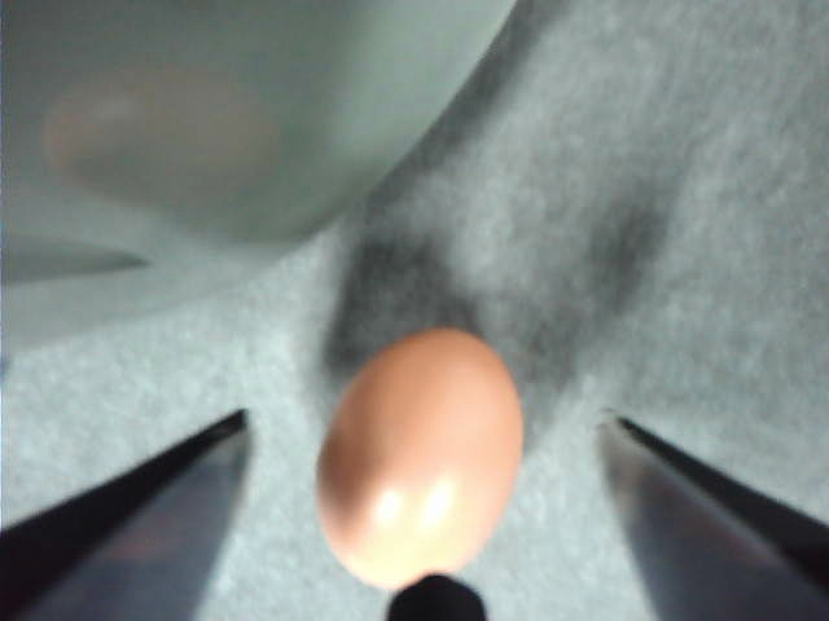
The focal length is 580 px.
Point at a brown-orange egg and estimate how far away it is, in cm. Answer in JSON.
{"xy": [421, 456], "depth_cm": 11.6}
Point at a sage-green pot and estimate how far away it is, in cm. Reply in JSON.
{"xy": [235, 117], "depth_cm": 5.2}
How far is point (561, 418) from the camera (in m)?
0.148
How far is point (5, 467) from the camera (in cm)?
17.3
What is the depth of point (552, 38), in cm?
13.4
